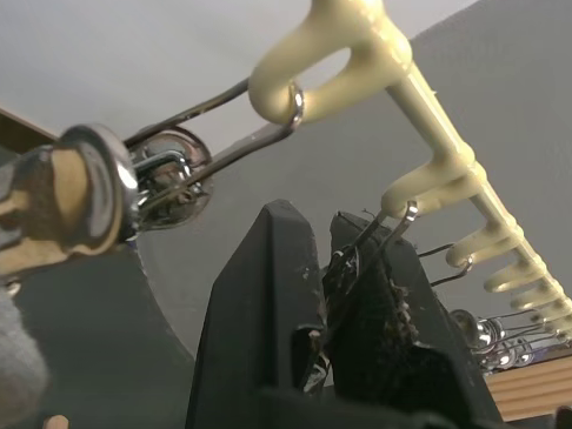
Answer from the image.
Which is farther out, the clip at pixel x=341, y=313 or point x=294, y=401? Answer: clip at pixel x=341, y=313
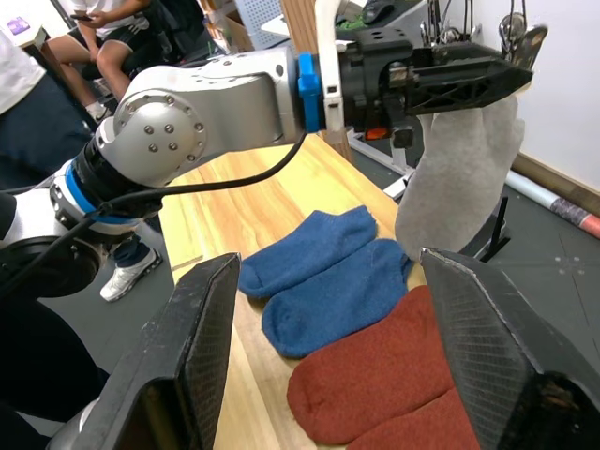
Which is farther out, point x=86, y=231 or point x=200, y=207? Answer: point x=200, y=207
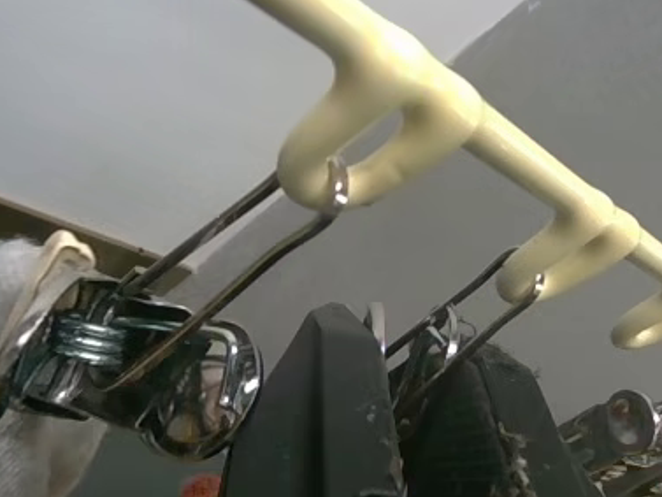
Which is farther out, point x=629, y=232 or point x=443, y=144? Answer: point x=629, y=232
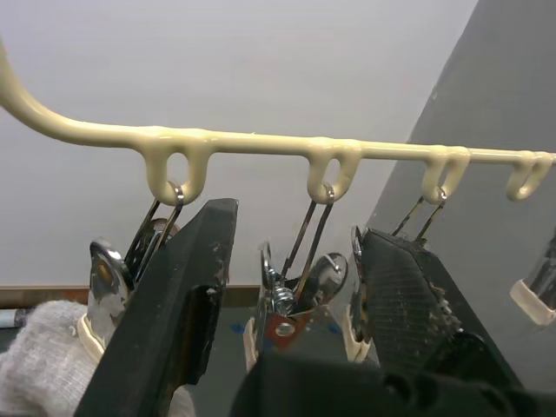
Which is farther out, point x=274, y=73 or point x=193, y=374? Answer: point x=274, y=73
